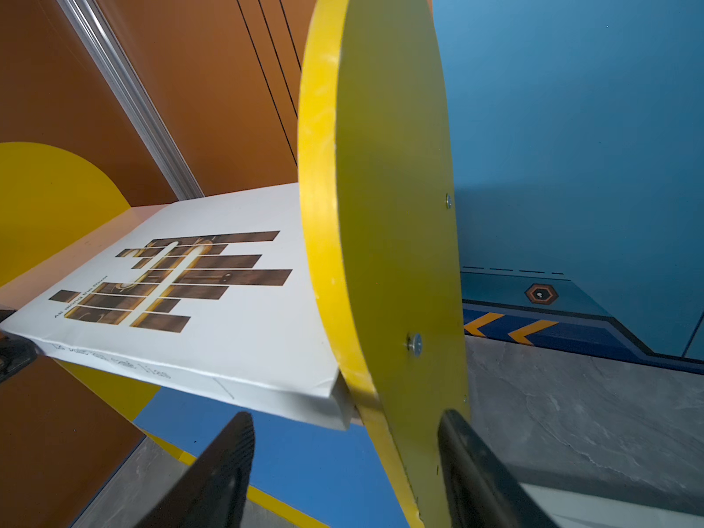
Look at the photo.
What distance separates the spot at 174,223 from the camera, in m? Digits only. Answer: 0.270
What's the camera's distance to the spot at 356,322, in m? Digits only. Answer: 0.089
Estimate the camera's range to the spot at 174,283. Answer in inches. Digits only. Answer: 7.3
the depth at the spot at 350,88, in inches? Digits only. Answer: 3.2
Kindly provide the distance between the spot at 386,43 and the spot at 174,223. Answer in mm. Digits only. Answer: 244
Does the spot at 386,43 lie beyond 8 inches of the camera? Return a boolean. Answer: false
